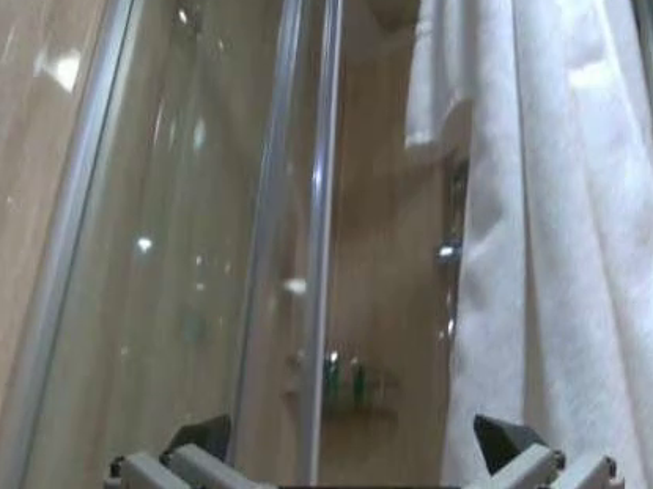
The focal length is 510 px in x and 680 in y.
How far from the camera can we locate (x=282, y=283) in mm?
580

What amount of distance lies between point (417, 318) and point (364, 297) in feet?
0.570

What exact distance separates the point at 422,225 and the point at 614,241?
1.037m

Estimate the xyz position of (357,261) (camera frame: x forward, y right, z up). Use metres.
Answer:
(1.530, 0.095, -0.040)

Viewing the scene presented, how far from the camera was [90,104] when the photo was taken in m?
0.841

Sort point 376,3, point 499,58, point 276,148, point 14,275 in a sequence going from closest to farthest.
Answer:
1. point 499,58
2. point 276,148
3. point 14,275
4. point 376,3

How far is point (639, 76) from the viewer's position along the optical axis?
52.1 centimetres

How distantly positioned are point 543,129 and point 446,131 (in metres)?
0.176

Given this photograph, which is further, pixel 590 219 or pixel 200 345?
pixel 200 345

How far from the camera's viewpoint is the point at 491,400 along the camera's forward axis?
1.365 feet

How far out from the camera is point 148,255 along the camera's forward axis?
2.536 ft

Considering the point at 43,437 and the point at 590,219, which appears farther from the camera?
the point at 43,437

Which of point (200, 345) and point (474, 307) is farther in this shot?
point (200, 345)

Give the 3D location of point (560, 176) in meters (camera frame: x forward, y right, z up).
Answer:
(0.433, 0.198, 0.042)

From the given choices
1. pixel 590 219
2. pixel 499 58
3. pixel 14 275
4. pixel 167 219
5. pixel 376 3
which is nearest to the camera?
pixel 590 219

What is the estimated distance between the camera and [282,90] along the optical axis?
64.9cm

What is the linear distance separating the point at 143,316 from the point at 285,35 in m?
0.350

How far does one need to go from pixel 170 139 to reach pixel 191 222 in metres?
0.174

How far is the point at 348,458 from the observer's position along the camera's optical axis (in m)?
1.344

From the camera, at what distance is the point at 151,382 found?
2.310ft

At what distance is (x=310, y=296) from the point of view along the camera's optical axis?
565 millimetres

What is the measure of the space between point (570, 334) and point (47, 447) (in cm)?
65.4

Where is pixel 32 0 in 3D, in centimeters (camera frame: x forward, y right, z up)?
(78.7, -44.7, 27.7)
